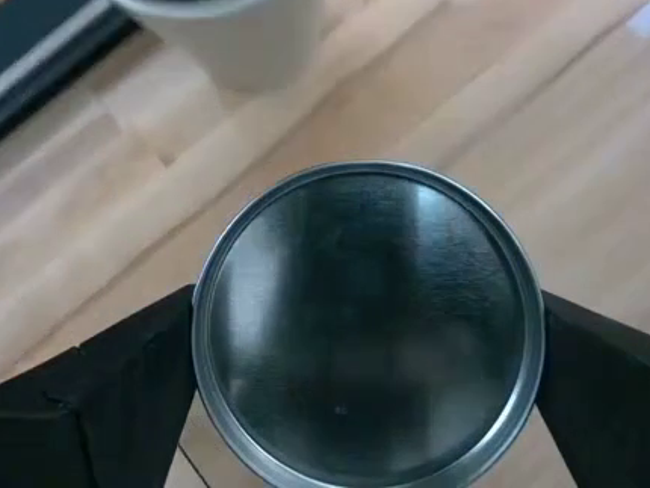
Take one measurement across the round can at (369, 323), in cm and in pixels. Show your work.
Actual size ≈ 6.6 cm
Opposite edges: (194, 326), (541, 322)
Apparent size = √((541 − 194)² + (326 − 322)²) = 347 px
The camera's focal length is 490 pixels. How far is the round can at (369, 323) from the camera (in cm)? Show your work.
Depth = focal length × actual size / apparent size = 490 × 6.6 / 347 = 9.3 cm
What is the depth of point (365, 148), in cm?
33.0
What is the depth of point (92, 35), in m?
0.339
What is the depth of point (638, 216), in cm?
26.7
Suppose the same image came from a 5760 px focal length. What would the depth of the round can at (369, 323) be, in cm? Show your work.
Depth = focal length × actual size / apparent size = 5760 × 6.6 / 347 = 109.6 cm
